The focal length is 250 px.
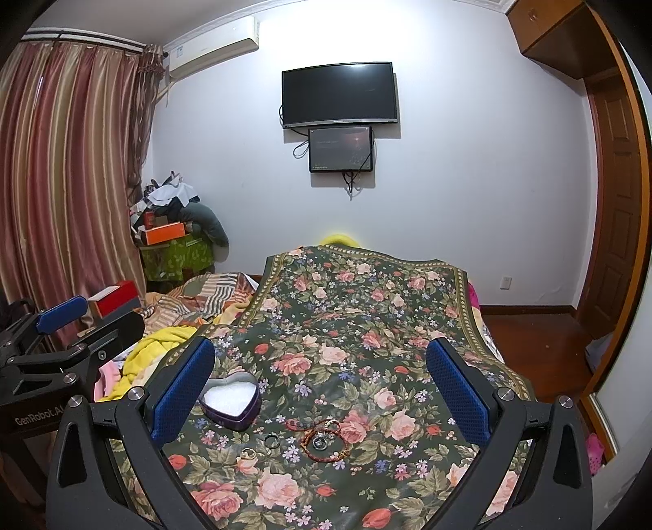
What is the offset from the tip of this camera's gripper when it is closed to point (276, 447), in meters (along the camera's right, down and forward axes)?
(-0.057, 0.201, 0.144)

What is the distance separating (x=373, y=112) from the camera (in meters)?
1.288

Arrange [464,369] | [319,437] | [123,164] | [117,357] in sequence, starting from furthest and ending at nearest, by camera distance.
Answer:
[123,164]
[117,357]
[319,437]
[464,369]

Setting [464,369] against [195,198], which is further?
[195,198]

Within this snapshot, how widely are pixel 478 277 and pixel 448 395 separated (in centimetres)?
179.8

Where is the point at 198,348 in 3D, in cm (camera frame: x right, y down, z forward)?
(-5.1, 3.4, 9.6)

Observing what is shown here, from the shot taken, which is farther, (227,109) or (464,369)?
(227,109)

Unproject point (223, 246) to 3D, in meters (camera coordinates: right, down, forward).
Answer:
(-0.751, -0.182, 1.905)

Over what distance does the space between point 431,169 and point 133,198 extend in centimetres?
234.9

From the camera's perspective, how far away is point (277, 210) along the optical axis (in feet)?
5.659

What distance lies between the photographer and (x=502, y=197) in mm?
1297

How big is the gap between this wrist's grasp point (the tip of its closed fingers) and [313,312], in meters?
0.633

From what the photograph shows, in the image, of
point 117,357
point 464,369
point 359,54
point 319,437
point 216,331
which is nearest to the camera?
point 464,369

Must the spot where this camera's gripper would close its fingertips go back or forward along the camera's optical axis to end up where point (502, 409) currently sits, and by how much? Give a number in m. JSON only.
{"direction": "back", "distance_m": 0.074}

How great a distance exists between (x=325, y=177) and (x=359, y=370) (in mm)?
1407

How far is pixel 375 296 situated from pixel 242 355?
471 mm

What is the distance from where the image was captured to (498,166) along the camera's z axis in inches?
48.68

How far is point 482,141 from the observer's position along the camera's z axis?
1215 millimetres

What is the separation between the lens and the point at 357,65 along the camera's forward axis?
1.194 metres

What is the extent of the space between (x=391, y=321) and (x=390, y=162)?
1129 millimetres

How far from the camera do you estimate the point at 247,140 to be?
5.239 ft

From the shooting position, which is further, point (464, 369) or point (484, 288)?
point (484, 288)

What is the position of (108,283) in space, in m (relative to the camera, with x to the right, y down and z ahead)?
(-1.559, 0.103, 1.389)

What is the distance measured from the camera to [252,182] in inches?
66.72

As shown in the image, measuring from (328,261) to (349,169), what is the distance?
0.788 meters

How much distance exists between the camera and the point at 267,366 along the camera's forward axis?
41.6 cm

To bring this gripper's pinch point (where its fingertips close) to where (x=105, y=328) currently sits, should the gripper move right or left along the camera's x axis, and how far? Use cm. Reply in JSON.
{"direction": "left", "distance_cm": 11.0}
